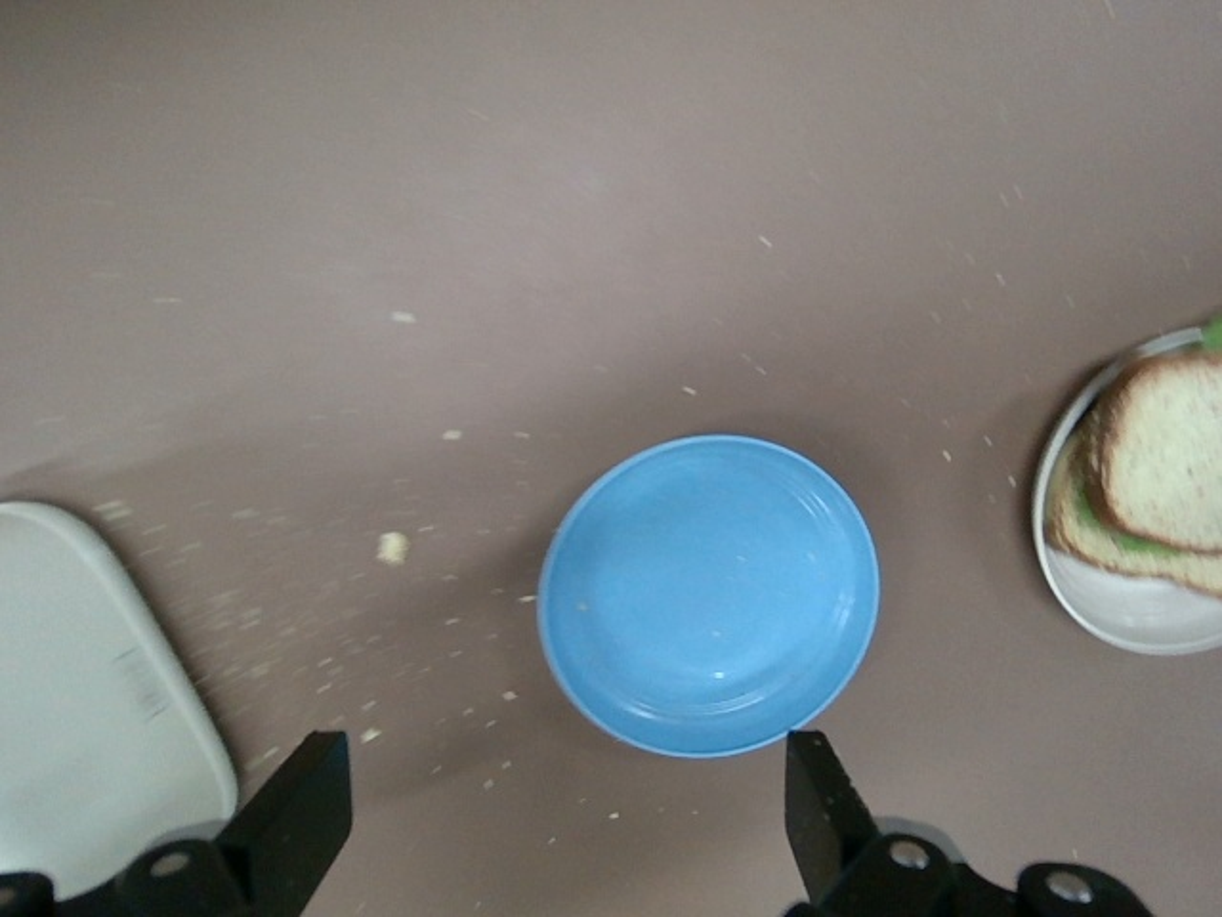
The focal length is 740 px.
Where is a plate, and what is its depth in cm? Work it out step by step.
Position in the image: (711, 583)
Edge pixels: (539, 596), (877, 596)
Apparent size = 877 - 539 = 338 px
Actual size ≈ 19.9 cm
Depth = focal length · actual size / apparent size = 740 · 19.9 / 338 = 43.6 cm
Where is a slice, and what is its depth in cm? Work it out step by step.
Position in the image: (1156, 425)
Edge pixels: (1153, 358), (1153, 539)
Apparent size = 539 - 358 = 181 px
Actual size ≈ 9.9 cm
Depth = focal length · actual size / apparent size = 740 · 9.9 / 181 = 40.5 cm
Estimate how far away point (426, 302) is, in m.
0.404
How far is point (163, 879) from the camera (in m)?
0.099
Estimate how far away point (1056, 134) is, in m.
0.412
